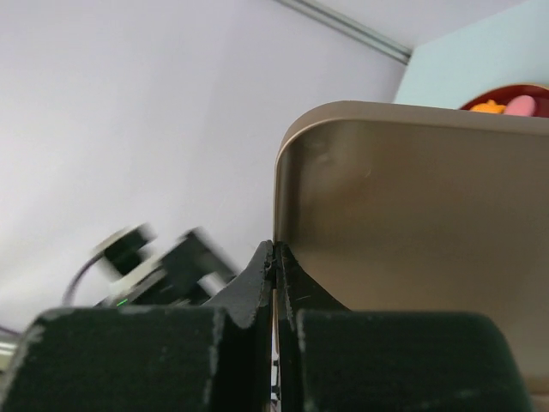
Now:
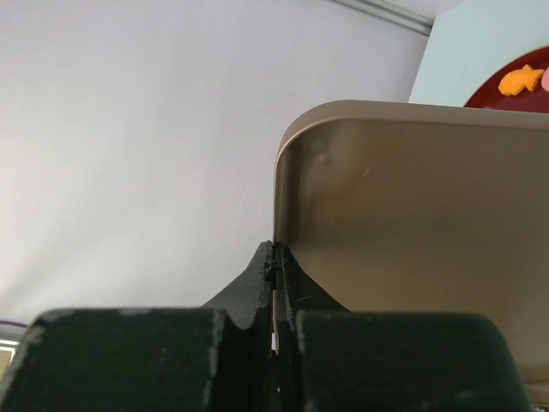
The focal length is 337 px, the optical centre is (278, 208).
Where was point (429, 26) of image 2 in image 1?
[407, 55]
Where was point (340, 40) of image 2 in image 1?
[326, 60]
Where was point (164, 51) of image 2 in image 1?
[154, 54]
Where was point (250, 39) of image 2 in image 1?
[241, 50]
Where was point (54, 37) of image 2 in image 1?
[42, 27]
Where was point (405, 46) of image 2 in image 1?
[385, 72]
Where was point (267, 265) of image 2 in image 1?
on the gripper
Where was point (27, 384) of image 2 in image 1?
on the gripper
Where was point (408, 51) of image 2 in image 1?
[388, 76]
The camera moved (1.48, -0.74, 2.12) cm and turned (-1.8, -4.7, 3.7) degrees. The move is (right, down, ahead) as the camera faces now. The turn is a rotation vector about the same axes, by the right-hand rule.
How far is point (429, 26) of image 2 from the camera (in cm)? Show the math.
In image 1: (407, 55)
Lens distortion: small
Corrected for the turn = (407, 55) rotated by (1.8, 4.7, -3.7) degrees = (431, 27)
Disparity in x = 431 - 429 = 2 px, too small to triangulate
Depth: about 80.1 cm
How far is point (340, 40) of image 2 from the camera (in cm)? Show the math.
In image 1: (326, 60)
Lens distortion: small
Corrected for the turn = (326, 60) rotated by (1.8, 4.7, -3.7) degrees = (345, 41)
Disparity in x = 345 - 340 = 5 px, too small to triangulate
Depth: about 80.5 cm
